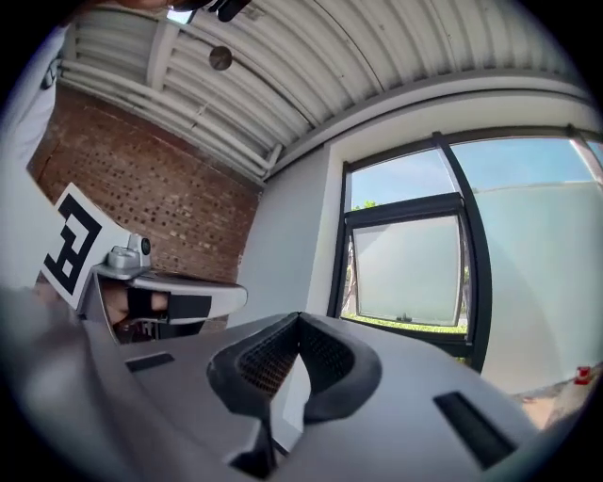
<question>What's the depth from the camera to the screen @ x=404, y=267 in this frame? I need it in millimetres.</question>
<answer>Around 914 mm.</answer>
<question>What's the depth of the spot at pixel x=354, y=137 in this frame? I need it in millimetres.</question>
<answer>Around 1075 mm.</answer>
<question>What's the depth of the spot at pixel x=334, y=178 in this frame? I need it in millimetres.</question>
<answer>Around 1172 mm.</answer>
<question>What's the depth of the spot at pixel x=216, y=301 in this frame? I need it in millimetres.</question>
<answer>Around 108 mm.</answer>
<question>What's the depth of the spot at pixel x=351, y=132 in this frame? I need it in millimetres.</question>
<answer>Around 1066 mm.</answer>
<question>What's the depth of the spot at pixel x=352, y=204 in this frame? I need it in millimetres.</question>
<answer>Around 1300 mm.</answer>
